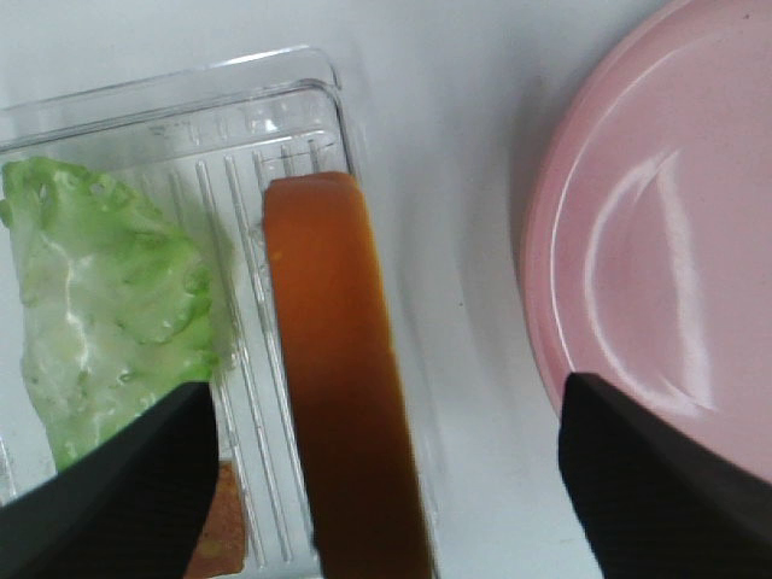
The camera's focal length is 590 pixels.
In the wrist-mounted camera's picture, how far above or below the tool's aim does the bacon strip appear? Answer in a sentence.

The tool-frame vertical offset from the gripper line to the bacon strip comes out to 4.3 inches down.

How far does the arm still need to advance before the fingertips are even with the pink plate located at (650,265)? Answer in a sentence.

To be level with the pink plate, the gripper must still advance 4.2 inches.

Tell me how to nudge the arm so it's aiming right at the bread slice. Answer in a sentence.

Depth aside, aligning with the bread slice needs a move of 0.3 inches to the left and 0.8 inches up.

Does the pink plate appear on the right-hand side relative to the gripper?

Yes.

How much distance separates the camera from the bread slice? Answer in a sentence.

The distance from the camera to the bread slice comes out to 3.7 inches.

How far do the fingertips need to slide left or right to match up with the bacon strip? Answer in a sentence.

The left/right gap between the gripper fingers and the bacon strip measures 2.4 inches to the left.

